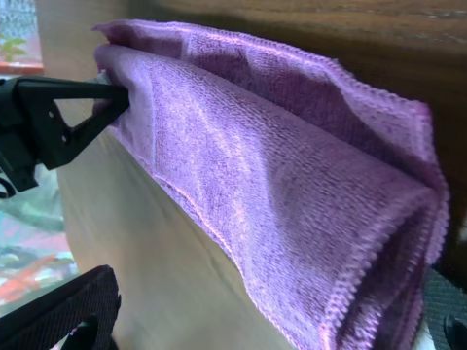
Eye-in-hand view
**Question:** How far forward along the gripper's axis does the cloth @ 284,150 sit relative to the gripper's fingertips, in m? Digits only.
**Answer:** 0.027

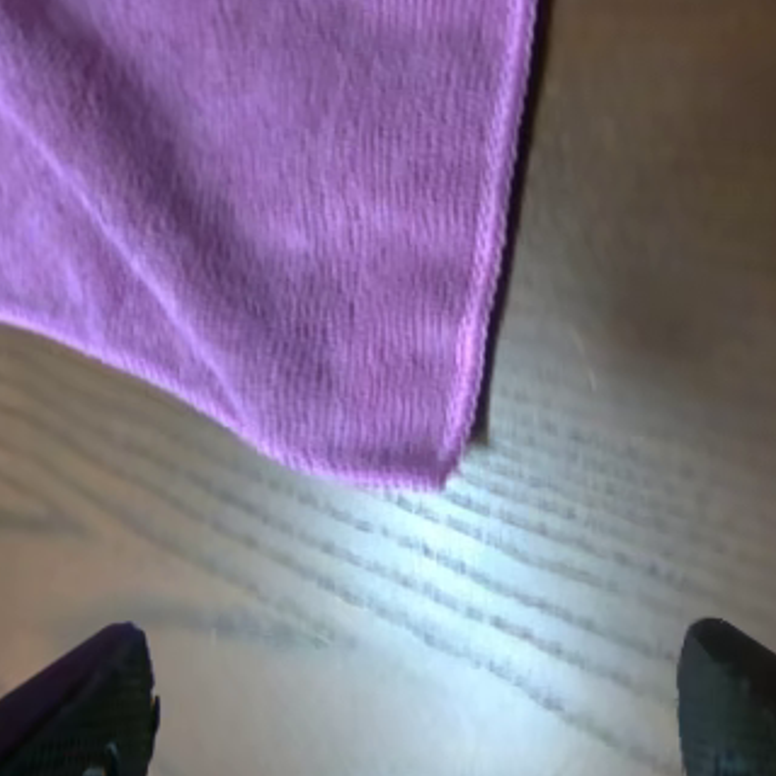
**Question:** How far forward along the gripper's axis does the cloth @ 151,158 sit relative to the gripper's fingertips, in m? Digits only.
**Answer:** 0.098

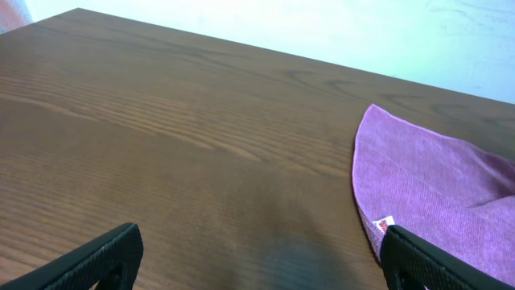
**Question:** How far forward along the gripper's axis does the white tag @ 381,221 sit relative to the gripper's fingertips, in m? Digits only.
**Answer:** 0.145

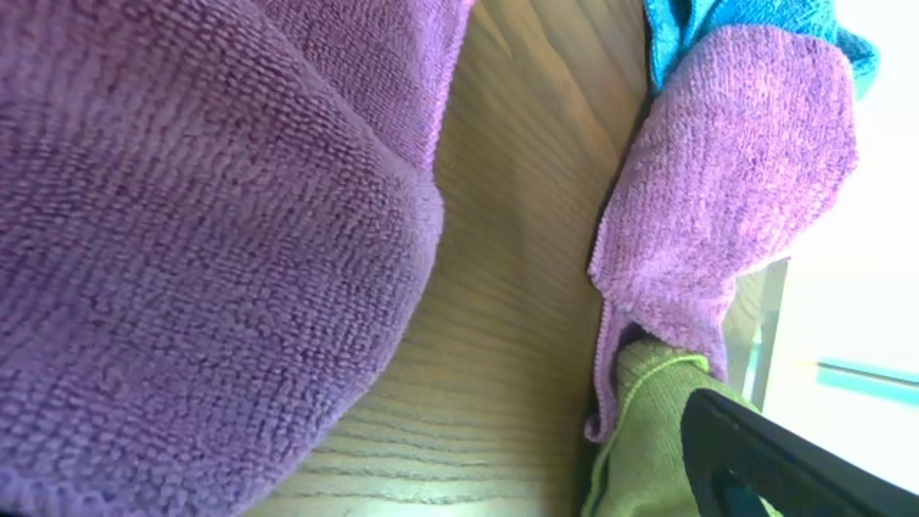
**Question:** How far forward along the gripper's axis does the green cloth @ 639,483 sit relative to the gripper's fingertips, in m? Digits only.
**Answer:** 0.073

